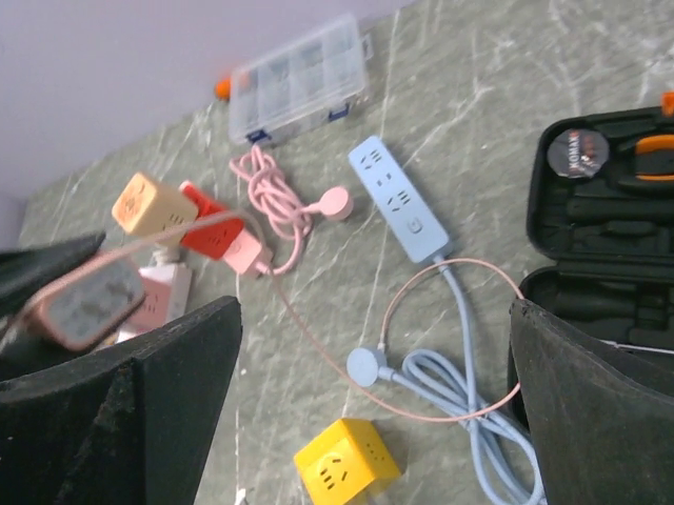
Q: After rotating the image a quarter turn to the left, would the beige cube at <151, 207> sit above or below the socket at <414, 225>?
1: above
2: below
A: 2: below
Q: If the beige cube at <151, 207> and the socket swapped places, on which side of the socket would the beige cube at <151, 207> then be in the image, left or right?
1: right
2: left
A: 1: right
